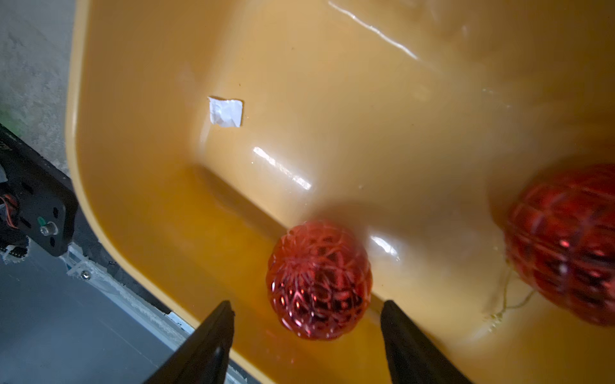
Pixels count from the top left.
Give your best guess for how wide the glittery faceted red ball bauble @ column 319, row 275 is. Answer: 5.3 cm
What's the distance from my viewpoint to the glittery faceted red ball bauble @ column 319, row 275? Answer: 9.9 cm
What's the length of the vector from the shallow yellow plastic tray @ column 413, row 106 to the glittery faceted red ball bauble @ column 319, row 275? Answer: 9.1 cm
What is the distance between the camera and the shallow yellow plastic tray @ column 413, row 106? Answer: 10.9 cm
